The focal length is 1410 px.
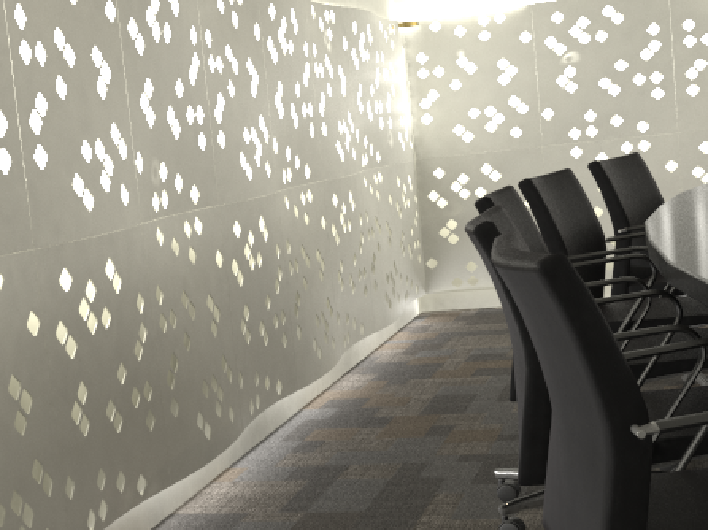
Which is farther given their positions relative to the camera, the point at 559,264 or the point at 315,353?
the point at 315,353

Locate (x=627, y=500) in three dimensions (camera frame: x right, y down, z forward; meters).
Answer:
(0.32, 0.28, 1.72)

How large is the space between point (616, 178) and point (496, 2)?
2.50 metres

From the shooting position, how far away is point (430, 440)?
4177 millimetres

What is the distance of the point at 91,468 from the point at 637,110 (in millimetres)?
4189

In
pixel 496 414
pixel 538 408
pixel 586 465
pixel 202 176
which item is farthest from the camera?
pixel 496 414

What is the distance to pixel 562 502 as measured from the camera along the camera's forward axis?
76.0 inches

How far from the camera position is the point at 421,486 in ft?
12.0

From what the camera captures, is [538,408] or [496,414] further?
[496,414]

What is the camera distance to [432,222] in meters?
6.85

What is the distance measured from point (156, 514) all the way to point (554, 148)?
3.69 m

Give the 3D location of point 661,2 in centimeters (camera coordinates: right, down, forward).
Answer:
(135, -116, 651)

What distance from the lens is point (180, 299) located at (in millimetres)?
3612

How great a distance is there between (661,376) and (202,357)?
4.06 ft

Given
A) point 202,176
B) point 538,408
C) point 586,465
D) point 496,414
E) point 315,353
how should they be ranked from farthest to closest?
1. point 315,353
2. point 496,414
3. point 202,176
4. point 538,408
5. point 586,465

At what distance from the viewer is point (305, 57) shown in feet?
16.3

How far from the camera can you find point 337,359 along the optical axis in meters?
5.08

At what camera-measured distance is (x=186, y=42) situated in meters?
3.76

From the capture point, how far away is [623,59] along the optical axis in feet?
21.6

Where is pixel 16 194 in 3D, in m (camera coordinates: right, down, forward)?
(-0.67, -0.14, 2.74)

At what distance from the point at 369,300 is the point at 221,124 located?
1822 mm

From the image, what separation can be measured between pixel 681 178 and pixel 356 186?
70.3 inches
